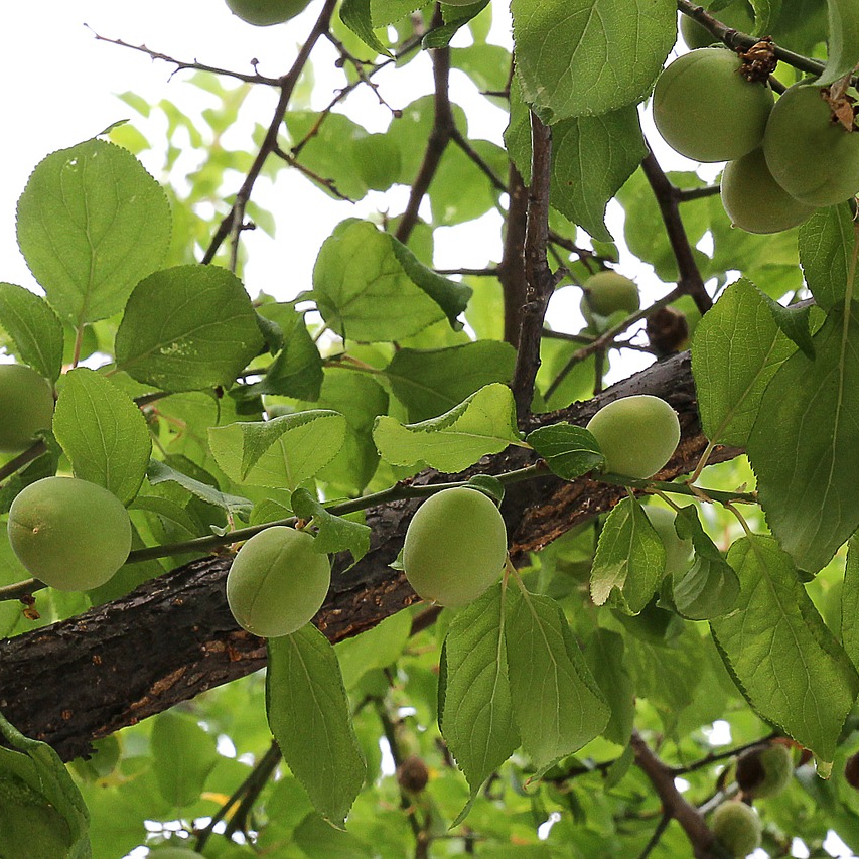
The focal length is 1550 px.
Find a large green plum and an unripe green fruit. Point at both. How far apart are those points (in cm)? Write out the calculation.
Large green plum: pixel (821, 148), depth ≈ 40.5 cm
Unripe green fruit: pixel (710, 106), depth ≈ 42.0 cm
Difference in the image plane ≈ 3.0 cm
Depth difference = 42.0 - 40.5 = 1.5 cm
Total distance = √(difference in the image plane² + depth difference²) = √(3.0² + 1.5²) = 3.4 cm
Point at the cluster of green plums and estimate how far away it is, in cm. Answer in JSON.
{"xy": [765, 141], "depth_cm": 42.3}
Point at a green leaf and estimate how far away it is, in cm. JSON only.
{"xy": [827, 441], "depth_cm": 41.9}
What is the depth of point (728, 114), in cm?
42.1
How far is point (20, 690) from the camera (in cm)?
53.2
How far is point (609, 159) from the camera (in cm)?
48.7
